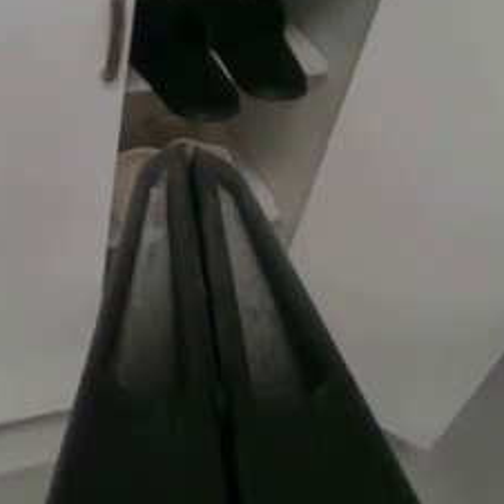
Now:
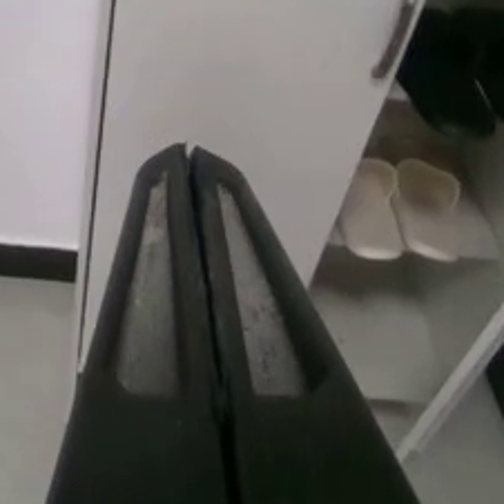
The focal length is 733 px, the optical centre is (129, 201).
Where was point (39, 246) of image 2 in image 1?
out of view
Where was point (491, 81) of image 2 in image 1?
[229, 53]
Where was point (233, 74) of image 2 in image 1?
out of view
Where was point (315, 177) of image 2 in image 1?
[73, 192]
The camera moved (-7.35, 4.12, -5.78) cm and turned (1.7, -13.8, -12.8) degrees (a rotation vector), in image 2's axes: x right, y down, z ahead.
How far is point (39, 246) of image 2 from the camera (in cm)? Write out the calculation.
Match in image 1: out of view, so can't triangulate
Depth by eye ≈ 122.2 cm
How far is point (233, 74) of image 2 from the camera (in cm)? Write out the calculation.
Match in image 1: out of view, so can't triangulate
Depth by eye ≈ 63.1 cm
